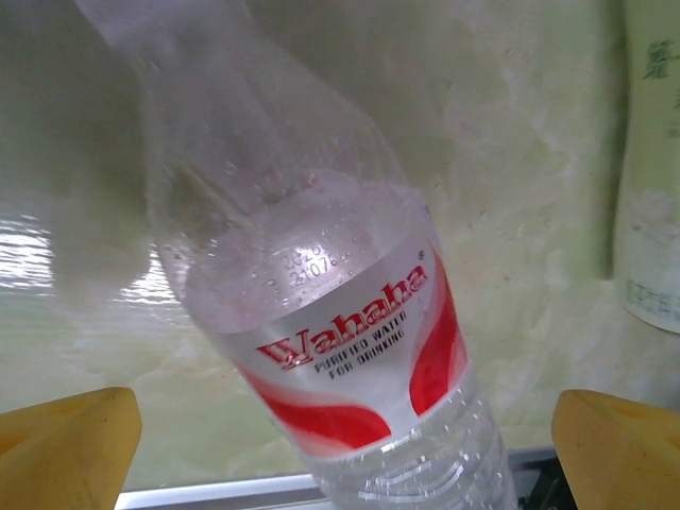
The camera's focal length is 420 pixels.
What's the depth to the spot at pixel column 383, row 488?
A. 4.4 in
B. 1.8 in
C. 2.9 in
A

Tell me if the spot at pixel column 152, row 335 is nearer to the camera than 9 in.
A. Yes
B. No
A

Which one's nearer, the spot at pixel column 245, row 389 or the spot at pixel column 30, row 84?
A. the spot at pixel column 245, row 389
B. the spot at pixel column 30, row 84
B

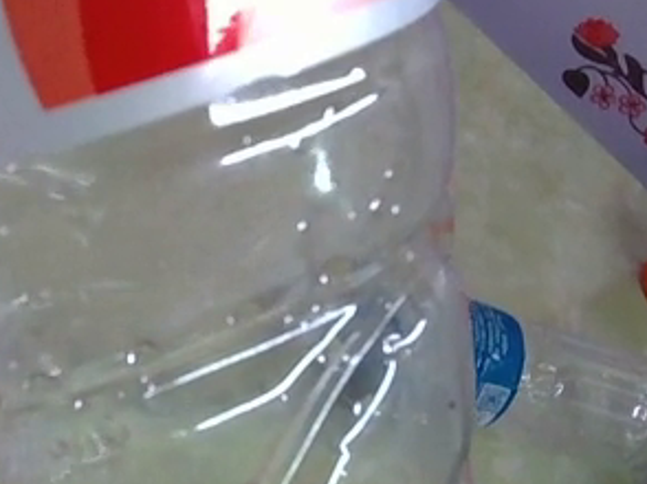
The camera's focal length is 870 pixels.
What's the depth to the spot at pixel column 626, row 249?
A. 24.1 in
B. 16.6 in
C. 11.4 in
A

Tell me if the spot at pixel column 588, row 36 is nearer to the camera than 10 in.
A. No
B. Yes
A

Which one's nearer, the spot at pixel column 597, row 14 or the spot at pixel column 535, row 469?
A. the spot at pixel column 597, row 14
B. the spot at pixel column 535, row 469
B

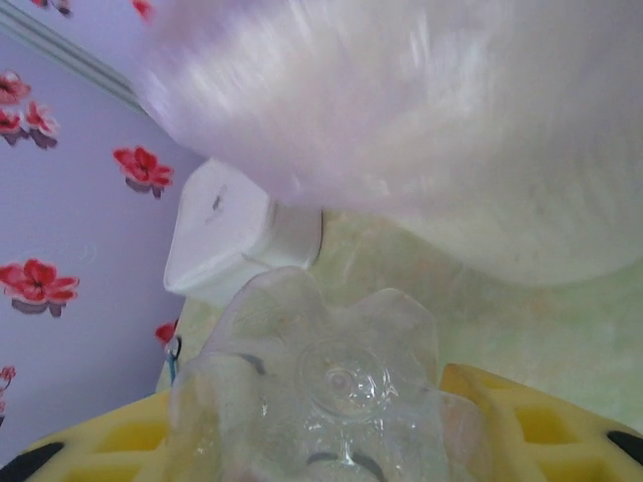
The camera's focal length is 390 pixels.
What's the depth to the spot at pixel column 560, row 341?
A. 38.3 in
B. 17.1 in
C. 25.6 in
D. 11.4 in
D

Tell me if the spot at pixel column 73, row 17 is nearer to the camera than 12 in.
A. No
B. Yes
A

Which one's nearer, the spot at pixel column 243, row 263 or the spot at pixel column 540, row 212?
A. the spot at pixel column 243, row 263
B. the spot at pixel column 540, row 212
B

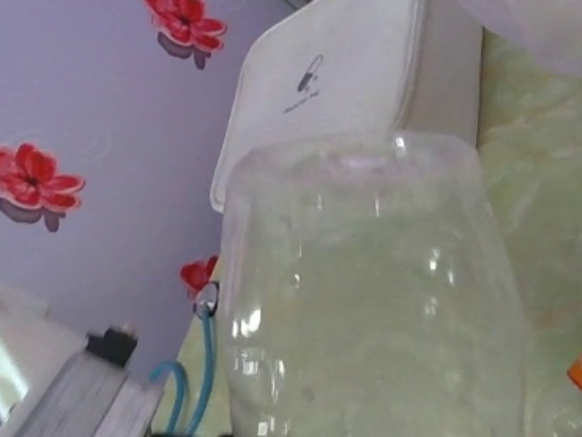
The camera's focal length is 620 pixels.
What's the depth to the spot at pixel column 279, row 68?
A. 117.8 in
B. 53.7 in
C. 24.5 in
C

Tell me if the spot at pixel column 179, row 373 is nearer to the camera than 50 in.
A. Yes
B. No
A

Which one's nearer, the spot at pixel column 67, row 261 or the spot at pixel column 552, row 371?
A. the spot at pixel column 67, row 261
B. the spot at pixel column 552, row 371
B

